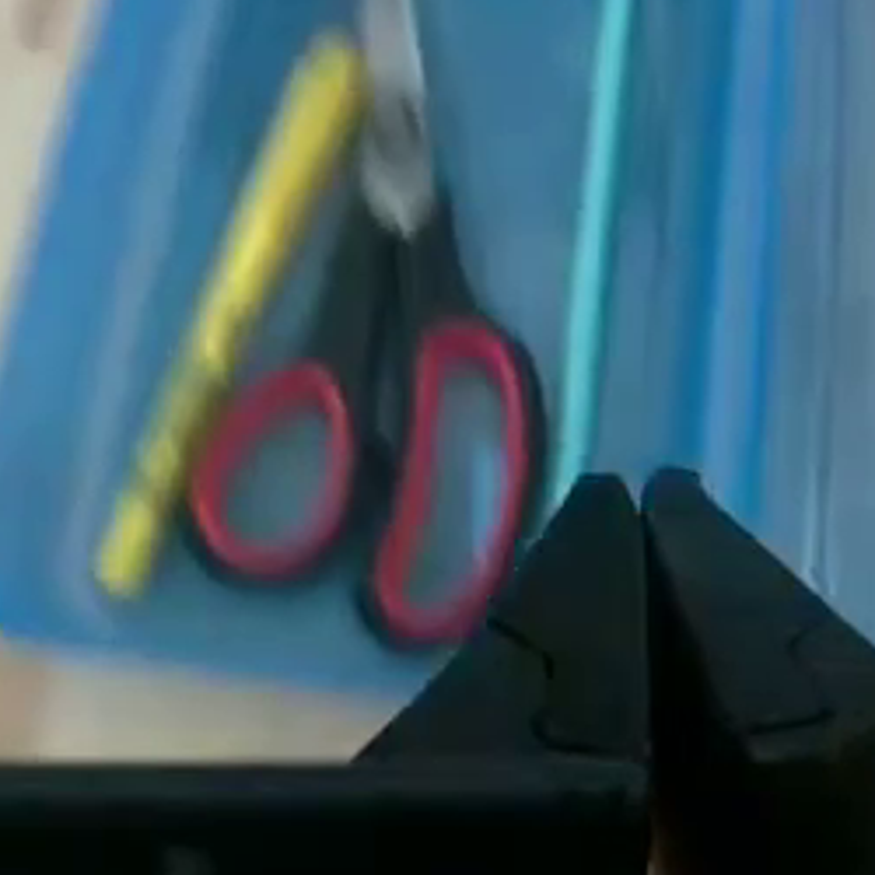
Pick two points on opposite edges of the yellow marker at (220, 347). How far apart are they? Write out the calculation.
True span ≈ 13.7 cm
Endpoints: (117, 596), (349, 41)
Span in pixels = √((349 − 117)² + (596 − 41)²) = 602 px
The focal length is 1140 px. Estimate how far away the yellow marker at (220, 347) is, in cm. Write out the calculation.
Depth = focal length × true span / span in pixels = 1140 × 13.7 / 602 = 25.9 cm
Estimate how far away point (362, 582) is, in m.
0.229
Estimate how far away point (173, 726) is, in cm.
22.8
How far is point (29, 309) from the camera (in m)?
0.221
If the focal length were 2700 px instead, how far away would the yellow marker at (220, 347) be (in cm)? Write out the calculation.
Depth = focal length × true span / span in pixels = 2700 × 13.7 / 602 = 61.4 cm
